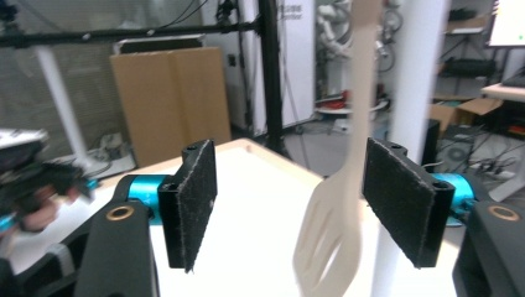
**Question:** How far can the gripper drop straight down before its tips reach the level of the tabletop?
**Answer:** 9.6 in

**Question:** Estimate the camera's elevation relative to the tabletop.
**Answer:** 11.6 in

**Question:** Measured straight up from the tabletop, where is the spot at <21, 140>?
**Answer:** 7.6 in

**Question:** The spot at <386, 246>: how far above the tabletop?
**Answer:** 5.8 in

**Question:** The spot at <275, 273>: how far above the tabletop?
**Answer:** 0.0 in

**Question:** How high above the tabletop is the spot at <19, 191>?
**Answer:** 5.1 in

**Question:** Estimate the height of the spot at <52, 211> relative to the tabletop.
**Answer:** 2.8 in

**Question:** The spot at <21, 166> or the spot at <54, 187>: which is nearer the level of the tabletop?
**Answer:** the spot at <54, 187>

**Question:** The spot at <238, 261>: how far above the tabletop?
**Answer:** 0.0 in

